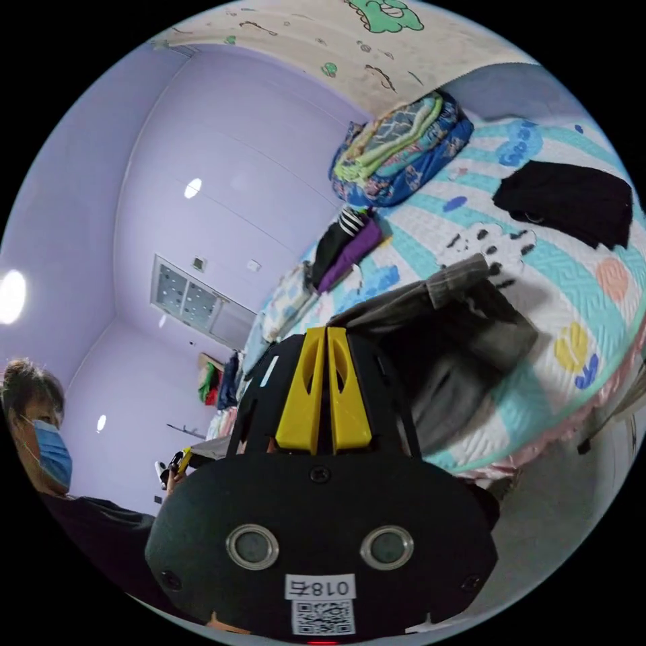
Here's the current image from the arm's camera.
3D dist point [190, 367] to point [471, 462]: 3.4 metres
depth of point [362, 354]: 0.1 metres
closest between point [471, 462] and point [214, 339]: point [471, 462]
